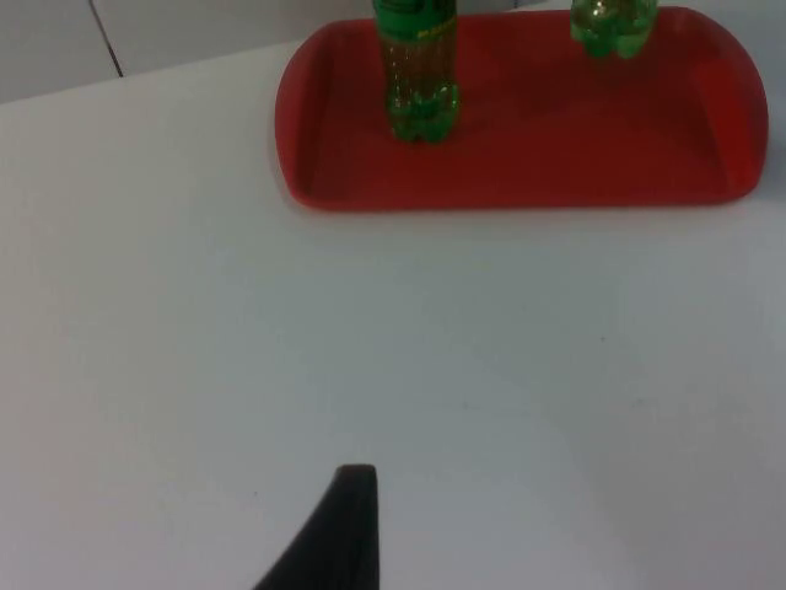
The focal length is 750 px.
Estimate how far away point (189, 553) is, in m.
0.41
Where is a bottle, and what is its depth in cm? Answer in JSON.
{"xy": [415, 30], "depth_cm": 53.3}
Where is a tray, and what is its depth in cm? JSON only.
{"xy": [560, 128], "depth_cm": 61.2}
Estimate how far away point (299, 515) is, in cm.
42.2
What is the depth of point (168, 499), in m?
0.43
